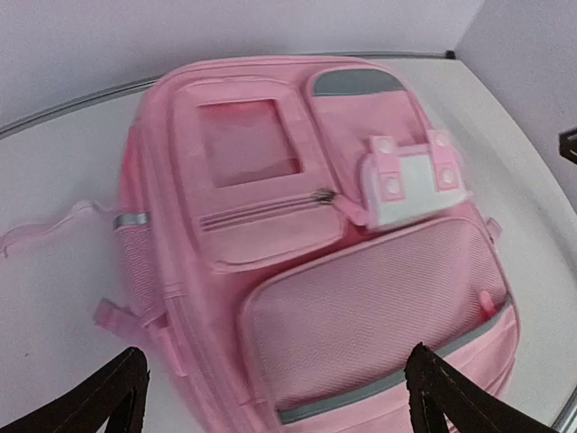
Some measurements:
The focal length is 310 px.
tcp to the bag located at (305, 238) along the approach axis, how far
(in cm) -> 11.9 cm ahead.
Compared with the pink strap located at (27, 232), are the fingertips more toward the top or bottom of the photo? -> The fingertips are nearer the bottom of the photo than the pink strap located at (27, 232).
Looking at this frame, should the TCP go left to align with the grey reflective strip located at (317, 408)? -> no
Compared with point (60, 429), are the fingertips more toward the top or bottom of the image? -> The fingertips are nearer the top of the image than point (60, 429).
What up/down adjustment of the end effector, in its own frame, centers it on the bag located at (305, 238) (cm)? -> The gripper's vertical error to the bag located at (305, 238), expressed in its own frame, is 2.0 cm down.
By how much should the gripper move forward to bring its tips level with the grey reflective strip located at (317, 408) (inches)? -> About 1.2 in along the axis.
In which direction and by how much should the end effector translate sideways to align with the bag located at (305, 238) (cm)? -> 1.6 cm to the right, roughly.
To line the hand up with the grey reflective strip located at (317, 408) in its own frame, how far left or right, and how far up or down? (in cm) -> It's 2.2 cm to the right and 8.8 cm down.
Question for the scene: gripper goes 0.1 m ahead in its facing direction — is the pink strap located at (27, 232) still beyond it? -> yes
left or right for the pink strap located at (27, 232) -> Going by the photo, left.
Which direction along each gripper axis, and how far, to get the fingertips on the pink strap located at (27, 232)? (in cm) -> Using the gripper's own axes, the move from the fingertips to the pink strap located at (27, 232) is 29.3 cm to the left, 5.1 cm down and 17.0 cm forward.
